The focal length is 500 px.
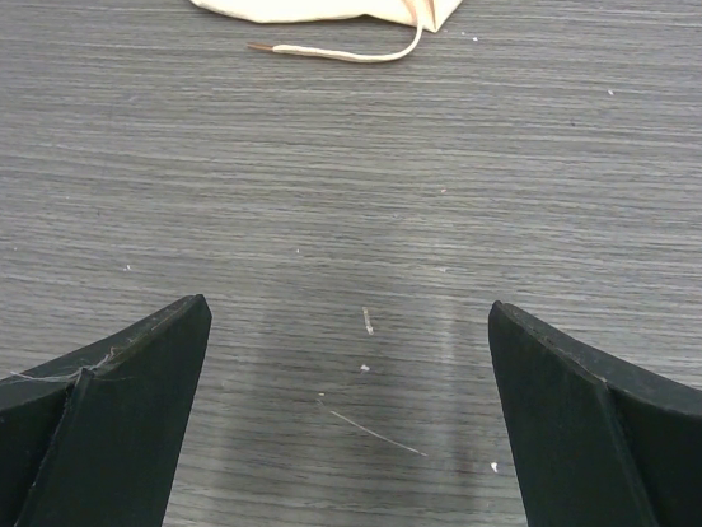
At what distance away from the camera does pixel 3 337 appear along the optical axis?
0.645 feet

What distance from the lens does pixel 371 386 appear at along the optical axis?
0.181 metres

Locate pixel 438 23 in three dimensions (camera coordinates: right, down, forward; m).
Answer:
(0.041, -0.113, 0.231)

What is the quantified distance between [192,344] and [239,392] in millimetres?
54

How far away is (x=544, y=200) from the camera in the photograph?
0.662ft

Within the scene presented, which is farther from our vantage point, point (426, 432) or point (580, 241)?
point (580, 241)

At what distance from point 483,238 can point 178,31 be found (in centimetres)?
18.2

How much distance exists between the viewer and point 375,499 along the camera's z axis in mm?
168

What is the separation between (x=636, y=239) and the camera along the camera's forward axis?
19.4cm

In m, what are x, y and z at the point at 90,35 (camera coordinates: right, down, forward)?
(-0.132, -0.116, 0.249)

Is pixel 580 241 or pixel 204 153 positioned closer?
pixel 580 241

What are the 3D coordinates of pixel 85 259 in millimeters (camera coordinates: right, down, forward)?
(-110, -2, 206)

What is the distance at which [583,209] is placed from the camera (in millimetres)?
199

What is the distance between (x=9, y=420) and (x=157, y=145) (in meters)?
0.180

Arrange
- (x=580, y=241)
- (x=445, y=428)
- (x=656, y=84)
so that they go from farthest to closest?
(x=656, y=84)
(x=580, y=241)
(x=445, y=428)

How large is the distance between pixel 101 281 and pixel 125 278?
10 mm

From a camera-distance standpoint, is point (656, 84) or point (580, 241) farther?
point (656, 84)

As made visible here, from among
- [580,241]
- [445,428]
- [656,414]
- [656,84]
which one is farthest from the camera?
[656,84]

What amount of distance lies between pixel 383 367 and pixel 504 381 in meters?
0.056

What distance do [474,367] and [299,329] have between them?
0.219 feet

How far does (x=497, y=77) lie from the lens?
0.224m

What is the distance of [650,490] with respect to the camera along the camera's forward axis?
0.230 feet

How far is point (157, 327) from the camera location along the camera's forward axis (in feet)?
0.378
